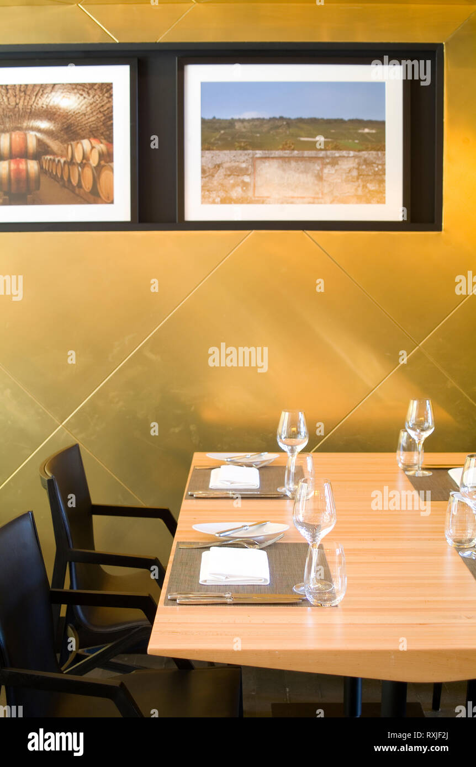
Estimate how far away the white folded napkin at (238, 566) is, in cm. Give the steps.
Opposite edges: (200, 567), (269, 567)
Real size parallel to the image plane ≈ 15.5 cm
Size in pixels = 269 - 200 = 69 px
Focal length ≈ 680 px
Depth = focal length · real size / size in pixels = 680 · 15.5 / 69 = 152.8 cm
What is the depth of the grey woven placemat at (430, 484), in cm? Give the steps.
Opposite edges: (412, 484), (456, 484)
Real size parallel to the image plane ≈ 14.6 cm
Size in pixels = 456 - 412 = 44 px
Depth = focal length · real size / size in pixels = 680 · 14.6 / 44 = 225.6 cm
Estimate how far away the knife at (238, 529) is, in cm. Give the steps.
Opposite edges: (215, 535), (268, 521)
Real size parallel to the image plane ≈ 14.0 cm
Size in pixels = √((268 - 215)² + (535 - 521)²) = 55 px
Depth = focal length · real size / size in pixels = 680 · 14.0 / 55 = 173.1 cm
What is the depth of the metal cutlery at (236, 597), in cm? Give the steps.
Opposite edges: (167, 597), (306, 597)
Real size parallel to the image plane ≈ 28.9 cm
Size in pixels = 306 - 167 = 139 px
Depth = focal length · real size / size in pixels = 680 · 28.9 / 139 = 141.4 cm
